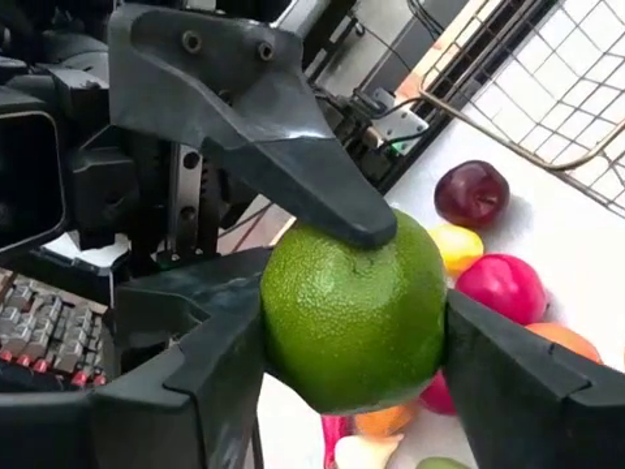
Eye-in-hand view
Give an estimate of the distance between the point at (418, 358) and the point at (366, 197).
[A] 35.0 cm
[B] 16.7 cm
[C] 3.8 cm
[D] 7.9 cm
C

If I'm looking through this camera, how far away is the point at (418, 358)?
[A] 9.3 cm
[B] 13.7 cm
A

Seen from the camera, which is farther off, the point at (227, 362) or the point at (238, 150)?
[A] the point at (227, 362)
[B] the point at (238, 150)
B

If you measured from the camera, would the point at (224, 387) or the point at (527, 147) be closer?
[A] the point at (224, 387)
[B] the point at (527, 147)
A

